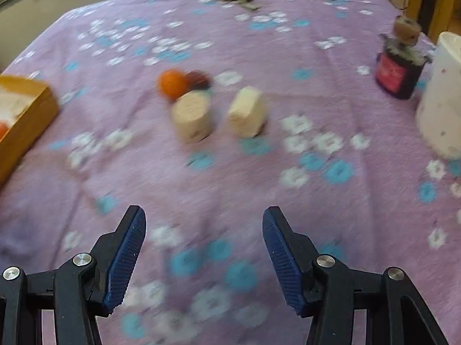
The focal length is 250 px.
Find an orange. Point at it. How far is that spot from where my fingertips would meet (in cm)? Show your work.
Where the fingertips would meet: pixel (203, 215), depth: about 12.9 cm
Orange: pixel (172, 83), depth: about 25.2 cm
Forward = object depth - fingertip depth = 25.2 - 12.9 = 12.3 cm
Right of the fingertips: about -3.0 cm
Down from the fingertips: about -10.0 cm
Total distance = sqrt(forward^2 + right^2 + down^2) = sqrt(12.3^2 + (-3.0)^2 + (-10.0)^2) = 16.1 cm
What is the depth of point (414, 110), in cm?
21.7
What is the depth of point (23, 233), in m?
0.191
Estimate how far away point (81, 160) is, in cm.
23.2
